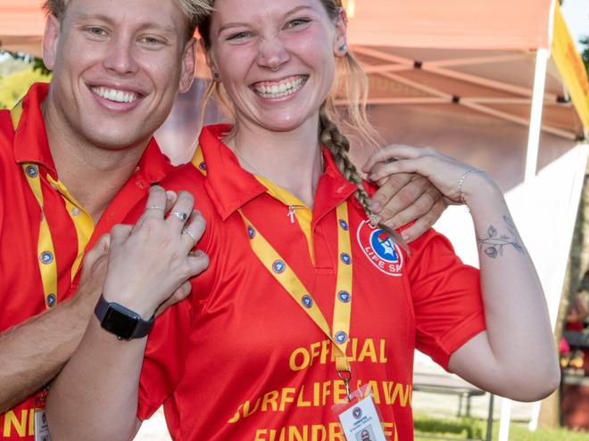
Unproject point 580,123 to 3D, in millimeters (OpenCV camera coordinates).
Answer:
(2280, -781, 8620)

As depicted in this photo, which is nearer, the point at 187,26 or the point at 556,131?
the point at 187,26

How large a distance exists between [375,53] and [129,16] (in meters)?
5.43

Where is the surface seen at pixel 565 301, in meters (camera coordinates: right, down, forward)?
(2.62, 0.79, 10.46)

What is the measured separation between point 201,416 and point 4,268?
47cm

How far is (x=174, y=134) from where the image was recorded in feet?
27.7

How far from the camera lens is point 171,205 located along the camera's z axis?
1.90 meters

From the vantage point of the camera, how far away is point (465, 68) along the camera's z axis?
7.98 meters

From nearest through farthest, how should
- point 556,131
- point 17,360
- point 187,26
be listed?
point 17,360, point 187,26, point 556,131

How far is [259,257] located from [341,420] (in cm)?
34

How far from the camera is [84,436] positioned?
1822mm

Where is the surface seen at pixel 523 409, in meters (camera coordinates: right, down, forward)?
(1.94, 1.61, 9.15)

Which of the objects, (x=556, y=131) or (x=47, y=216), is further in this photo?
(x=556, y=131)

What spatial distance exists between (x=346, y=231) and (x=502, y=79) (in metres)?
6.16

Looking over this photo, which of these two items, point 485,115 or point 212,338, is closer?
point 212,338

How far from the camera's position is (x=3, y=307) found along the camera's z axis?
78.0 inches

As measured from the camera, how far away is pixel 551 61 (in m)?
6.31

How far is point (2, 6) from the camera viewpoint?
6.02m

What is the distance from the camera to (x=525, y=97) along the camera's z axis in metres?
8.61

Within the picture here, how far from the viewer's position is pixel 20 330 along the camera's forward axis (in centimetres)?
183

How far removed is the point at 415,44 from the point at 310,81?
386cm

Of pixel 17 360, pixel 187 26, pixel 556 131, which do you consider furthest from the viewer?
pixel 556 131

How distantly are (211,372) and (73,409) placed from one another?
0.27 metres
